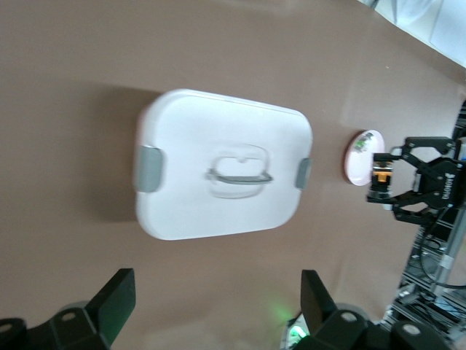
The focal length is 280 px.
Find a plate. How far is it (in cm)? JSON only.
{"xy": [368, 142], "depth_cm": 88.8}
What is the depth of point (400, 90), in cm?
93.1
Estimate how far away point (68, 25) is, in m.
0.429
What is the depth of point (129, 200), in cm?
55.5
